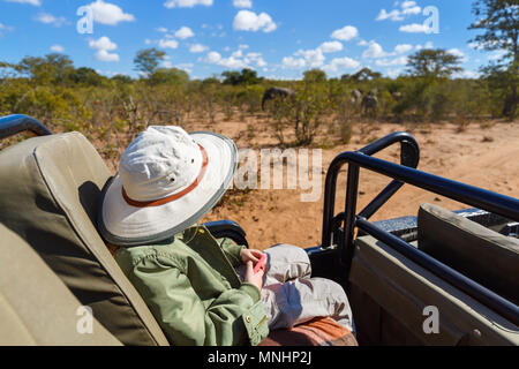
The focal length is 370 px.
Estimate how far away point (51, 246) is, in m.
0.598
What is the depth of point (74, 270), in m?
0.605
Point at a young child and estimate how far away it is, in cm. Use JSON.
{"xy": [193, 255], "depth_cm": 82.8}
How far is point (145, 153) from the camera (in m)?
0.755
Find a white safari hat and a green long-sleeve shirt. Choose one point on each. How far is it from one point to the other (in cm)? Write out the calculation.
White safari hat: pixel (165, 185), depth: about 77.0 cm
Green long-sleeve shirt: pixel (196, 290), depth: about 82.3 cm
Difference in the image plane: about 24.0 cm
Depth difference = 82.3 - 77.0 = 5.3 cm
Straight-line distance = sqrt(difference in the image plane^2 + depth difference^2) = sqrt(24.0^2 + 5.3^2) = 24.6 cm
